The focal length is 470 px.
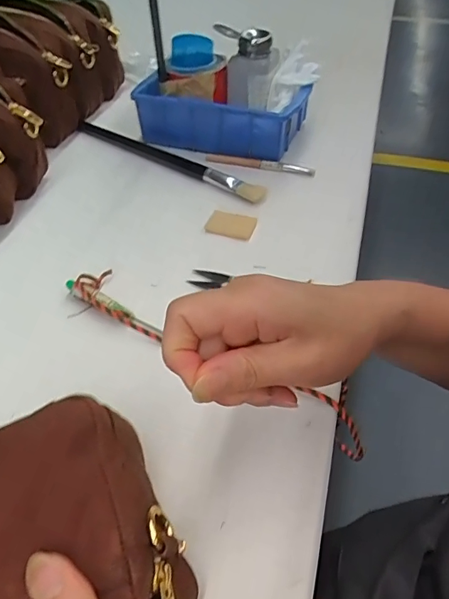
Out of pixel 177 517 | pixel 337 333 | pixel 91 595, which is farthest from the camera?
pixel 177 517

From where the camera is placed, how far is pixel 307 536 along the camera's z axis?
0.891 ft

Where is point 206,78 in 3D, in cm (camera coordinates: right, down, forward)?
(-2.2, -26.7, 56.2)

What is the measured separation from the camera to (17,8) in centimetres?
61.0

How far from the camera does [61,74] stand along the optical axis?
21.79 inches

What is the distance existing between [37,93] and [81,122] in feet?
0.232

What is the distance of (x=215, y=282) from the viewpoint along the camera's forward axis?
16.26 inches

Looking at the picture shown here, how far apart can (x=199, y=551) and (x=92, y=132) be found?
53.3cm

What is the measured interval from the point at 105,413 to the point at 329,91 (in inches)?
26.40

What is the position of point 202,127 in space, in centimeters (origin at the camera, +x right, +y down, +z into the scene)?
(-2.6, -20.4, 55.1)

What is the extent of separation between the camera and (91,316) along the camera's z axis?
1.256 ft

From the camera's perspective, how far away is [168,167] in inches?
21.70

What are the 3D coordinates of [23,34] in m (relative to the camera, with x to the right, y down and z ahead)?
(-0.234, -0.309, 0.542)

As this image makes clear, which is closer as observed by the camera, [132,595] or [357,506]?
[132,595]

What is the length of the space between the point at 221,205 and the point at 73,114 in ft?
0.810

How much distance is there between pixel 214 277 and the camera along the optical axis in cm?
41.3

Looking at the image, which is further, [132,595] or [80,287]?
[80,287]

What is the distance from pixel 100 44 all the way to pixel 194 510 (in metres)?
0.621

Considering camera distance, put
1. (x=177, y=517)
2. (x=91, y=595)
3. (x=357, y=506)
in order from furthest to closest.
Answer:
1. (x=357, y=506)
2. (x=177, y=517)
3. (x=91, y=595)

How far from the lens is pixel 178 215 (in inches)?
21.70

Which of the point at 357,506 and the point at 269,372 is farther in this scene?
the point at 357,506

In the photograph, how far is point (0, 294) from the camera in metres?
0.534

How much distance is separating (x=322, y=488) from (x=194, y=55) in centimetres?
53.3
